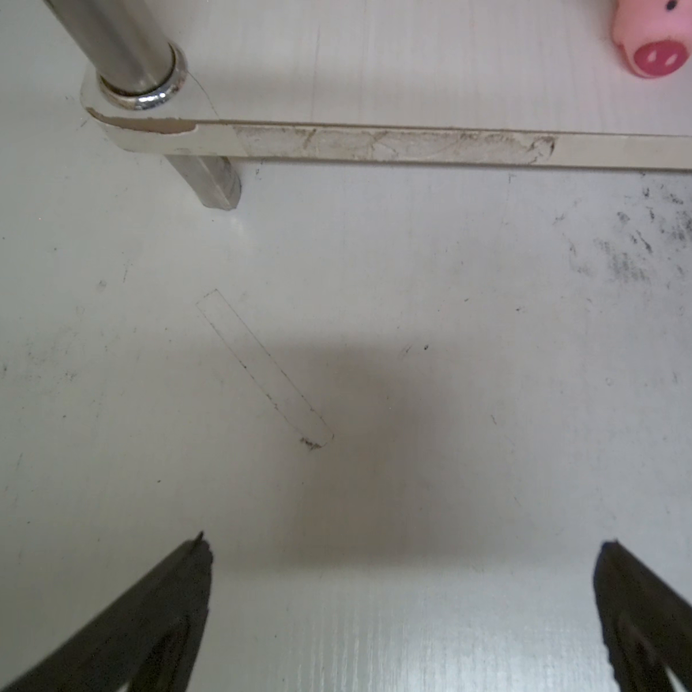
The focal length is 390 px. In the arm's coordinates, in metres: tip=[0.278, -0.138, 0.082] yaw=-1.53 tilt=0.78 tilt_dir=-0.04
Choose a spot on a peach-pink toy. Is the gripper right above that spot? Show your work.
Peach-pink toy: at (659, 30)
Spot straight below the gripper: (389, 527)
Error right in the image ~ 0.087 m
Error up in the image ~ 0.155 m
Image right, in the arm's axes = (cos(yaw), sin(yaw)) = (cos(-1.53), sin(-1.53)) = (0.041, -0.999)
Image up, in the arm's axes = (-sin(yaw), cos(yaw)) = (0.999, 0.041)
Move = error right * image right + error up * image up = 0.087 * (0.041, -0.999) + 0.155 * (0.999, 0.041) = (0.158, -0.081) m
New position = tip + move = (0.278, -0.138) + (0.158, -0.081) = (0.436, -0.219) m
Length of the move = sqrt(0.158**2 + (-0.081)**2) = 0.178 m
Lined up (within 0.02 m)? 0.178 >= 0.02, so no
